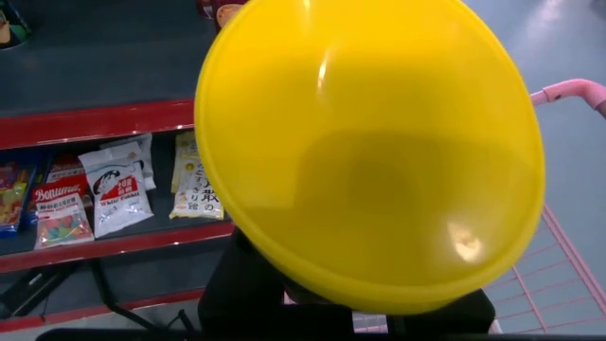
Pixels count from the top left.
Query: Distance of point 32,324 from the lens (cm)? Write numbers in words.
Result: One hundred six centimetres.
Query: Distance of point 60,294 relative to point 77,267 (cm)? Write numbers in words.
Result: Nine centimetres.
Query: how much farther is point 60,294 compared to point 35,124
I need it in cm. Write numbers in words.
Result: Sixty-seven centimetres.
Query: Using depth, how far is point 529,266 from point 35,124 (cm)? Write numbers in words.
Result: One hundred fifty-eight centimetres.
Query: Point 582,22 — depth (cm)? Write numbers in words.
Result: Two hundred twenty-two centimetres.
Query: Give me the range from the camera to point 40,183. I need it in cm. Write numbers in words.
Result: Eighty centimetres.
Query: How far off is point 529,266 from whoever took this picture (cm)? Write numbers in words.
Result: One hundred twenty-four centimetres.
Query: How far is point 582,22 from point 32,324 (cm)? Write numbers in words.
Result: Three hundred fifty-three centimetres.
